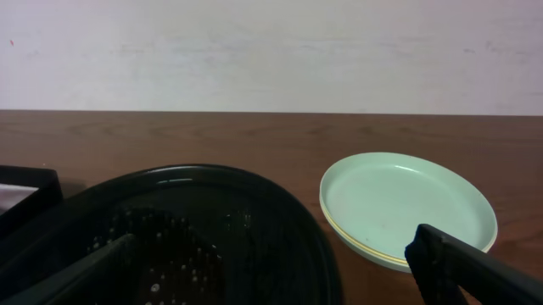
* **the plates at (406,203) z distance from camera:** 34 cm.
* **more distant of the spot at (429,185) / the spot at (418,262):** The spot at (429,185).
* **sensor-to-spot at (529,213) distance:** 33 cm.
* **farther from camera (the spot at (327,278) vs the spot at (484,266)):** The spot at (327,278).
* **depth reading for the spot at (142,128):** 58 cm.
